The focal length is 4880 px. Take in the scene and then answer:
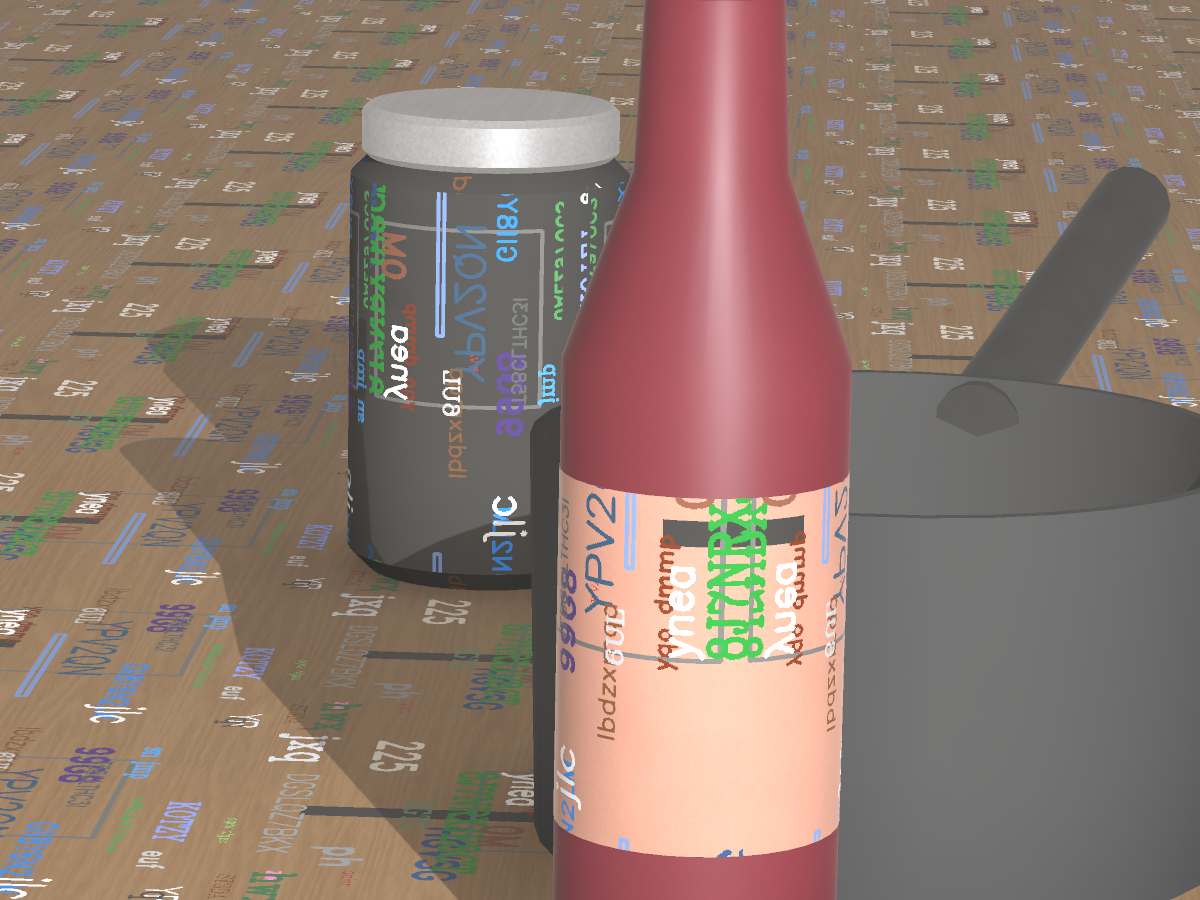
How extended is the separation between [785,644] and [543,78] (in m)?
1.514

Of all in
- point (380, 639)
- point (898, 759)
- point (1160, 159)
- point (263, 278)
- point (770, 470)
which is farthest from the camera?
point (1160, 159)

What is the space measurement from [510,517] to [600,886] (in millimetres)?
384

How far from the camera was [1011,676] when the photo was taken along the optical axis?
107.1 centimetres

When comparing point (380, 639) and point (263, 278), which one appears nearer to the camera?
point (380, 639)

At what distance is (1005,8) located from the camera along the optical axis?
283.0 cm

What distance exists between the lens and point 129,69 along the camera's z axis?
2493 millimetres

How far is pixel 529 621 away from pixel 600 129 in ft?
0.465

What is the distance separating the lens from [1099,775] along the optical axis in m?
1.086

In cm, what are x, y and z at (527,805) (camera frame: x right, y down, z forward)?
(-1.7, 8.6, 117.7)

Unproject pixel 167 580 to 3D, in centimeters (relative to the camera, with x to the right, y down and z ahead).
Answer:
(-12.4, 3.7, 139.8)

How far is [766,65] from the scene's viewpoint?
0.983 meters

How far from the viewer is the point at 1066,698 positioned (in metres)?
1.077

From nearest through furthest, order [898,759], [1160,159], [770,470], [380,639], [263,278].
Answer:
[770,470] → [898,759] → [380,639] → [263,278] → [1160,159]

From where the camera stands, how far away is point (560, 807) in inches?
40.01

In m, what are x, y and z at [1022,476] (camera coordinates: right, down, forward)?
(0.106, 0.007, 1.218)

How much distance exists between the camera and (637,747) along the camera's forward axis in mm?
995

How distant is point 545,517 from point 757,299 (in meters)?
0.155

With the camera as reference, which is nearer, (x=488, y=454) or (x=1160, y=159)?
(x=488, y=454)

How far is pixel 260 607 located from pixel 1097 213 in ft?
0.846

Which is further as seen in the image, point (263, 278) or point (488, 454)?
point (263, 278)

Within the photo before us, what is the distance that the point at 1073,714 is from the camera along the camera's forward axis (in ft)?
3.541

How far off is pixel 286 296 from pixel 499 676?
577mm
